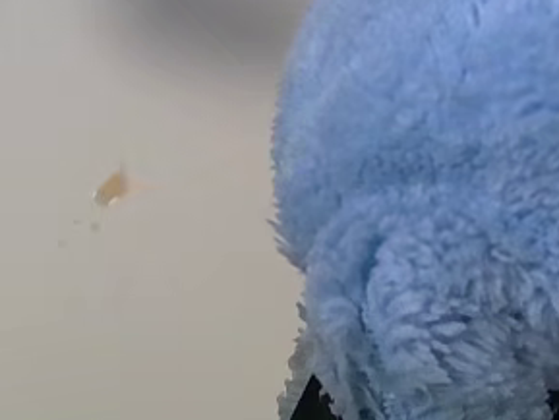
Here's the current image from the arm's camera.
The distance separating the surface at x=474, y=62 and the surface at x=370, y=155 is roughly 13 mm.
Relative to the camera, the surface at x=335, y=335 sits at a depth of 74 mm.
Seen from the camera, the surface at x=440, y=302 lies at a depth of 69 mm.
In camera coordinates, the surface at x=474, y=62 has a depth of 72 mm.
The estimated depth of the surface at x=484, y=231 from the camera is 70 mm.
The surface at x=370, y=155 appears at a camera distance of 77 mm.
From where the picture was taken, the surface at x=513, y=386 is about 72 mm away.
From where the picture was taken, the surface at x=372, y=91 is about 78 mm away.
